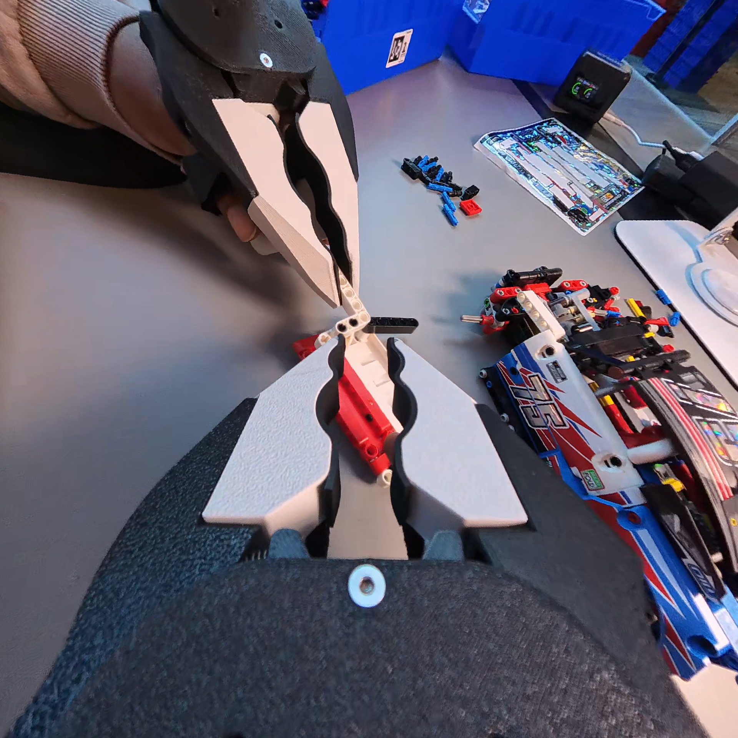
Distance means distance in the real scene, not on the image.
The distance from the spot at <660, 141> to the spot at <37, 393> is 145.4 inches.
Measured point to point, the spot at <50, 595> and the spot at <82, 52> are 9.9 inches apart.
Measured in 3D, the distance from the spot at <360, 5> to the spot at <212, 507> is 16.1 inches.
